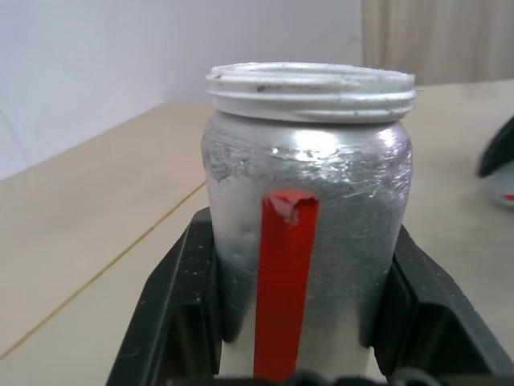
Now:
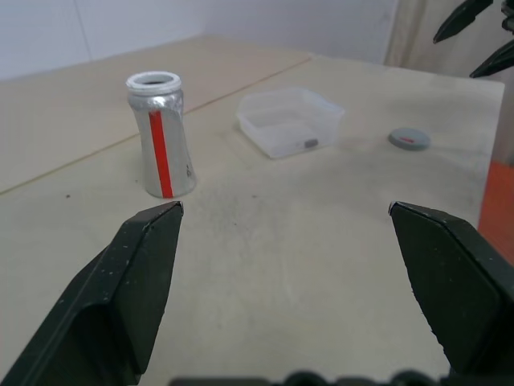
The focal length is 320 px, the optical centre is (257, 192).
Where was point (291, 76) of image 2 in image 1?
hidden
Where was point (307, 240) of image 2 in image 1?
out of view
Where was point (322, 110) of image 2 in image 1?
hidden
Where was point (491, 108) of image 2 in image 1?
out of view
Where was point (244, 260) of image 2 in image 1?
out of view
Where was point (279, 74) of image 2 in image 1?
hidden
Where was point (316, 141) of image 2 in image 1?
hidden
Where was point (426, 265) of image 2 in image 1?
on the gripper
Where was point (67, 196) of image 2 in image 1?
out of view
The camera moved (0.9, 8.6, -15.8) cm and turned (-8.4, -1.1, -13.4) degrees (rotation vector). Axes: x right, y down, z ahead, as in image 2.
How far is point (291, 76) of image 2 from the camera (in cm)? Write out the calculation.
In image 1: hidden, so can't triangulate
Depth by eye: about 60.0 cm
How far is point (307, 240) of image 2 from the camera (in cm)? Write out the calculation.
In image 1: out of view, so can't triangulate
Depth by eye: about 25.8 cm
